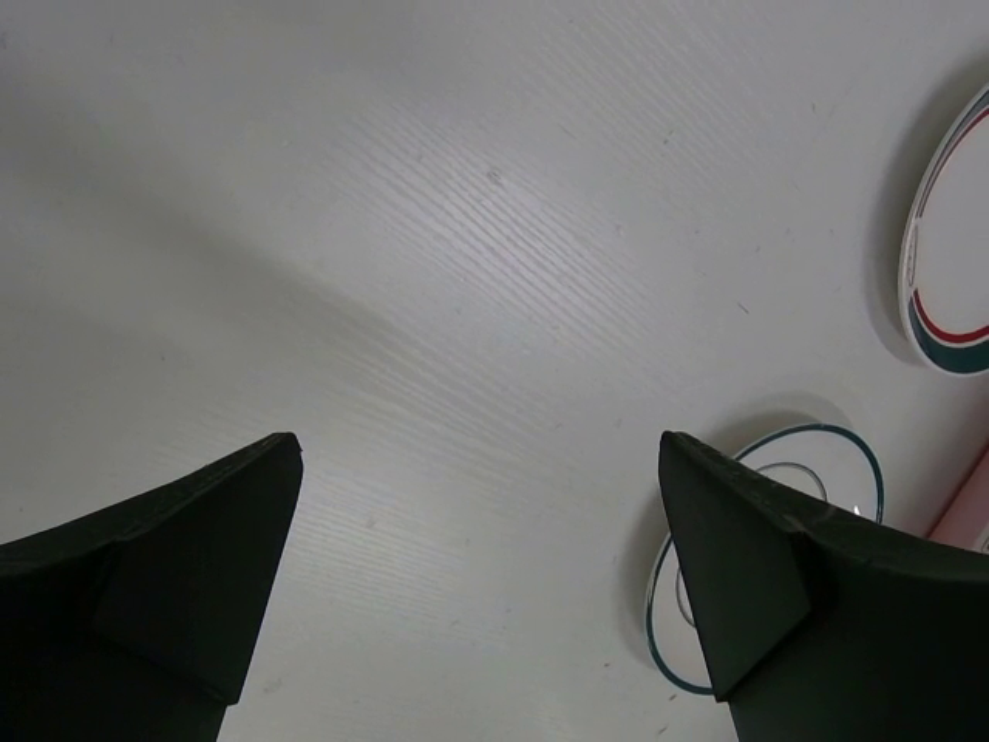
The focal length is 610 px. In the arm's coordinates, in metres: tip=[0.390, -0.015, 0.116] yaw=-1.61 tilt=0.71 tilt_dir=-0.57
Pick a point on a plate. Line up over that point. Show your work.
Plate: at (946, 248)
Going straight down, the gripper lands at: (383, 353)
Gap right in the image ≈ 0.325 m
Gap up in the image ≈ 0.029 m
Image right, in the arm's axes = (cos(yaw), sin(yaw)) = (cos(-1.61), sin(-1.61)) = (-0.039, -0.999)
Image up, in the arm's axes = (-sin(yaw), cos(yaw)) = (0.999, -0.039)
Move = gap right * image right + gap up * image up = 0.325 * (-0.039, -0.999) + 0.029 * (0.999, -0.039) = (0.016, -0.326) m
Target = tip + move = (0.390, -0.015) + (0.016, -0.326) = (0.406, -0.341) m
Length of the move = sqrt(0.016^2 + (-0.326)^2) = 0.326 m
Lined up to begin with (within 0.02 m)? 0.326 >= 0.02, so no
